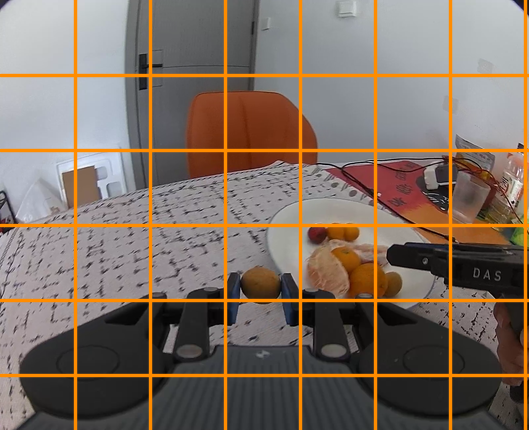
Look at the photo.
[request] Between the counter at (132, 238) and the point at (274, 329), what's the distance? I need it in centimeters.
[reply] approx. 21.8cm
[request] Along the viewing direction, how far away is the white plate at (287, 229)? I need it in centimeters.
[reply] approx. 29.7cm
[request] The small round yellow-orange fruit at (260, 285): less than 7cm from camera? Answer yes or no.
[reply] no
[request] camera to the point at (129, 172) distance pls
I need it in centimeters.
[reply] approx. 144.1cm
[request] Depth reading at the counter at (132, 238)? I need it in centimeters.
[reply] approx. 29.6cm
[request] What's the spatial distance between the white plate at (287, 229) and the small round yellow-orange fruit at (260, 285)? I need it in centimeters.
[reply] approx. 17.1cm
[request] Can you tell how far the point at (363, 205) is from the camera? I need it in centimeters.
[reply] approx. 34.0cm
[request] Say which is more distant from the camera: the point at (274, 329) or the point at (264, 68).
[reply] the point at (264, 68)
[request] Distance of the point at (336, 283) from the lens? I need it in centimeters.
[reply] approx. 21.1cm
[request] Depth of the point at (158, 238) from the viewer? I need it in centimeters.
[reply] approx. 29.9cm
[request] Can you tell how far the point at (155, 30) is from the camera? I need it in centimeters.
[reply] approx. 104.8cm
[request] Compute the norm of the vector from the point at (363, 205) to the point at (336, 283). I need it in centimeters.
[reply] approx. 17.1cm
